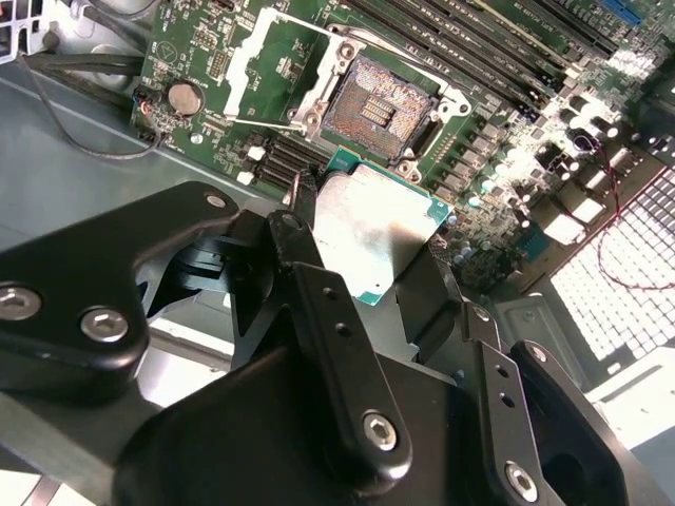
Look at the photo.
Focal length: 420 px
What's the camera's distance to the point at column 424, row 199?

148 mm

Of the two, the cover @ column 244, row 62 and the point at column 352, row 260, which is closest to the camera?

the point at column 352, row 260

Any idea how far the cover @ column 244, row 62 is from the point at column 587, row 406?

246 mm

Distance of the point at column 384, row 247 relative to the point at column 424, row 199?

22 mm

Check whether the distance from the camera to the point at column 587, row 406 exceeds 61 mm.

yep

